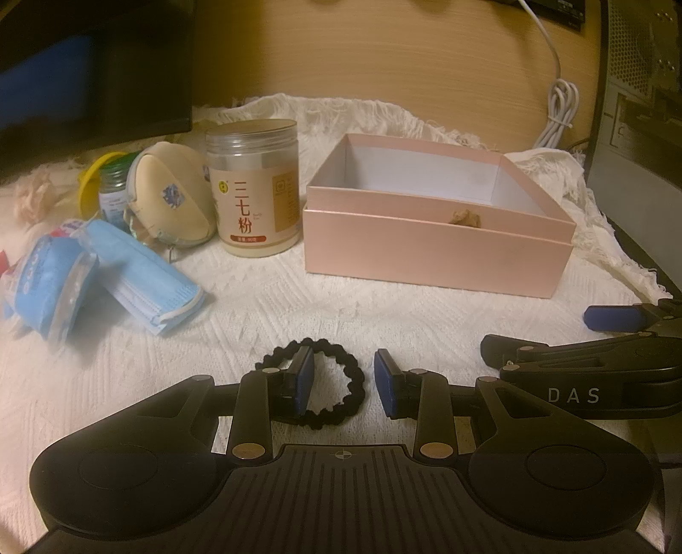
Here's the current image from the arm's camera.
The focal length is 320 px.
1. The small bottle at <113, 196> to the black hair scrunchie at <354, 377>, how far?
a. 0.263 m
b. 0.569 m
a
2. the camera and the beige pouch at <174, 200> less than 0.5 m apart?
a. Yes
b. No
a
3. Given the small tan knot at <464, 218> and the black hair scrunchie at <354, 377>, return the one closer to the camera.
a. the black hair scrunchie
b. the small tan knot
a
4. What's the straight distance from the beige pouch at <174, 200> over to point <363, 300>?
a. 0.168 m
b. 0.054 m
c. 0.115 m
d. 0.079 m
a
